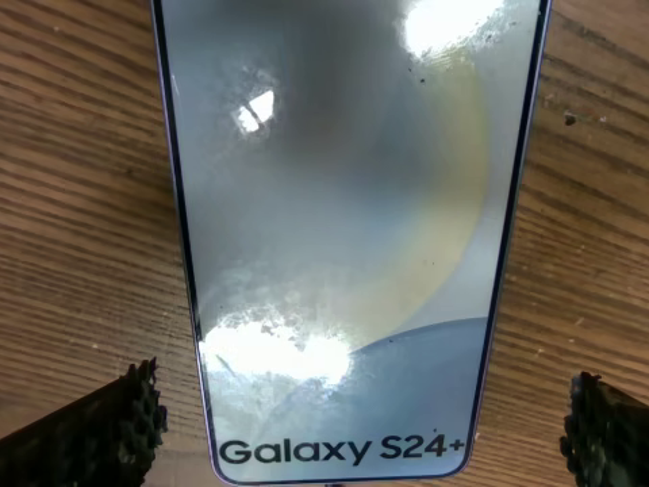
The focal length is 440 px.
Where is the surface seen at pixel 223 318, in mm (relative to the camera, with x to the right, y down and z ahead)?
(-24, 18, 110)

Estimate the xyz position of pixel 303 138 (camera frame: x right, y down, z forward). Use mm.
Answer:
(-4, -22, 93)

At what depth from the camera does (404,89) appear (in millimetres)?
89

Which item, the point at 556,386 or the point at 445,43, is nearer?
the point at 445,43

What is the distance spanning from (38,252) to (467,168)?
0.364ft

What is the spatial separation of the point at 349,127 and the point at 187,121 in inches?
1.31

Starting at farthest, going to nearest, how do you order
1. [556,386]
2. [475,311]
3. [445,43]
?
[556,386] → [475,311] → [445,43]

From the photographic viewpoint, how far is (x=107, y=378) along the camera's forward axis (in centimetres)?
13.8

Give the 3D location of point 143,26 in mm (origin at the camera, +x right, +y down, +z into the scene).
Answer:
(-38, -46, 97)

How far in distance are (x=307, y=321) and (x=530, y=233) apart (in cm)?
6.2

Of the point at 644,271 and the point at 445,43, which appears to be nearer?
the point at 445,43

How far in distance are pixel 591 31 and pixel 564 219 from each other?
0.144 feet

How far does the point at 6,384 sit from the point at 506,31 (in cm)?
16.8

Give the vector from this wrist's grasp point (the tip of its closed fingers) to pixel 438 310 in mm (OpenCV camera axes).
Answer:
(20, -17, 13)

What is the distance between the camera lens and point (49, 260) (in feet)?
0.403

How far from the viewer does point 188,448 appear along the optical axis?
0.489 ft

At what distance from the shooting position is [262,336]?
11.2cm

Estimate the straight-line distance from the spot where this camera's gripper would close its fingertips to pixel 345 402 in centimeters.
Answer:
2.6

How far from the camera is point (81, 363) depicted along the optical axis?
5.38 inches

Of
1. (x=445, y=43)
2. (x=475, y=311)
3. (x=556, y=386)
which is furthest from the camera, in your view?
(x=556, y=386)

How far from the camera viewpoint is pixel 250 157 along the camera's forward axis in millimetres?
95

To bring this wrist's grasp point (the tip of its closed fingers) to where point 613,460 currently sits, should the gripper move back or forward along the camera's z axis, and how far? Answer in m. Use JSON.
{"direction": "back", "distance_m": 0.017}

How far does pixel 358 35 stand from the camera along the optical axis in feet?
0.281

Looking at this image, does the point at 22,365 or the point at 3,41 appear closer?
the point at 3,41

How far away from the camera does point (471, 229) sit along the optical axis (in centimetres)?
10.0

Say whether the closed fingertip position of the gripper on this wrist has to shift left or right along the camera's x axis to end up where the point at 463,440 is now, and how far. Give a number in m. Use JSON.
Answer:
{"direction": "right", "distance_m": 0.032}
